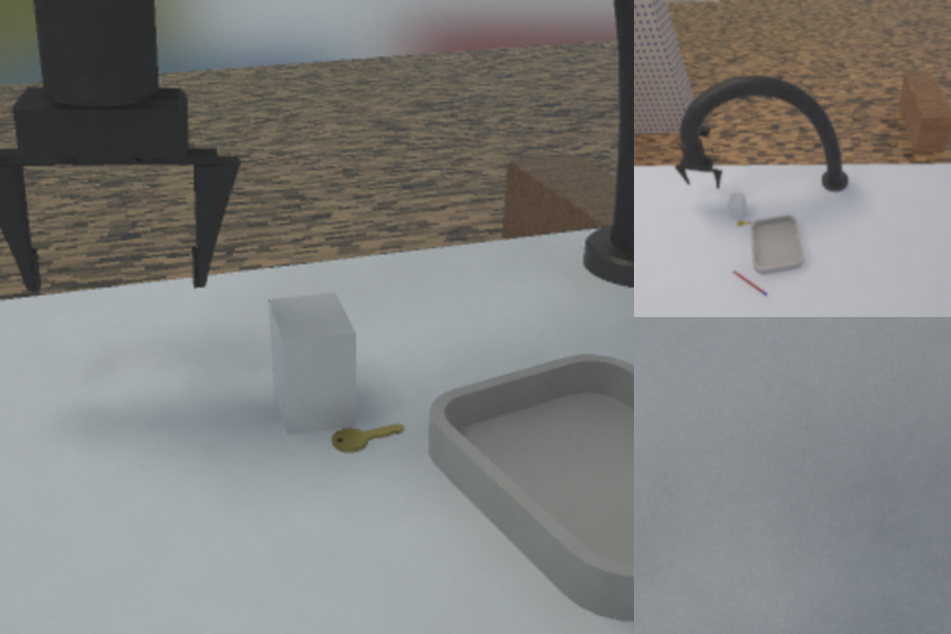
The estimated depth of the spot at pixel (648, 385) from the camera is 21.6cm.
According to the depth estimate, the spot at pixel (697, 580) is 22.2cm from the camera.
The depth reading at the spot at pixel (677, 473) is 21.9cm.
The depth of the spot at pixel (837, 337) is 22.0cm.
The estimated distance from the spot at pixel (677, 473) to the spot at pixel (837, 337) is 6.8cm.
